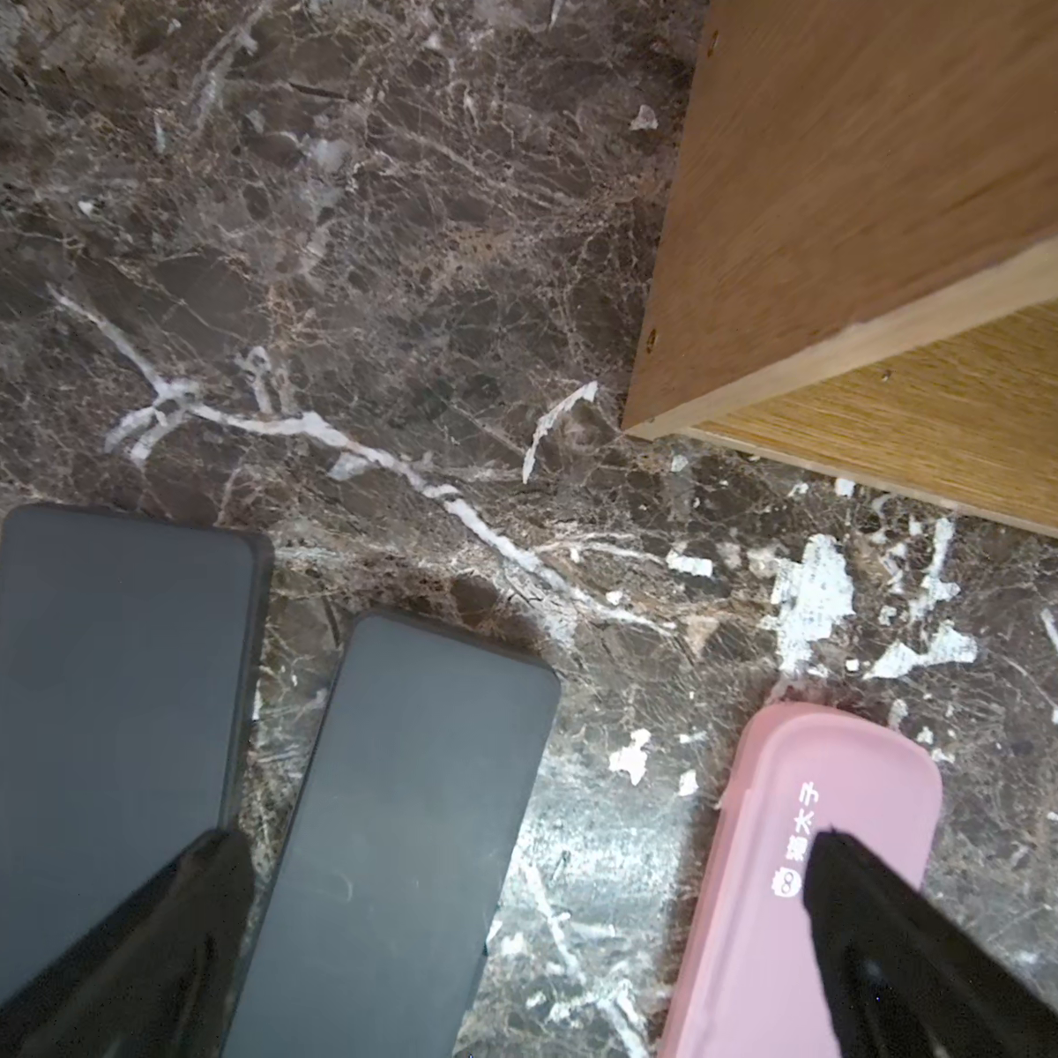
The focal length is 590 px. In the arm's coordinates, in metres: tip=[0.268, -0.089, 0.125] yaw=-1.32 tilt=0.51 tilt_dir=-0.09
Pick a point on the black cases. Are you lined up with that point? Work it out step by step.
Black cases: at (102, 715)
Going straight down, the gripper lands at: (474, 705)
Gap right in the image: about -0.104 m
Gap up in the image: about 0.002 m
Image right, in the arm's axes = (cos(yaw), sin(yaw)) = (cos(-1.32), sin(-1.32)) = (0.248, -0.969)
Image up, in the arm's axes = (-sin(yaw), cos(yaw)) = (0.969, 0.248)
Move = gap right * image right + gap up * image up = -0.104 * (0.248, -0.969) + 0.002 * (0.969, 0.248) = (-0.024, 0.101) m
Target = tip + move = (0.268, -0.089) + (-0.024, 0.101) = (0.244, 0.012) m
Length of the move = sqrt((-0.024)^2 + 0.101^2) = 0.104 m
Lined up (within 0.02 m)? 0.104 >= 0.02, so no
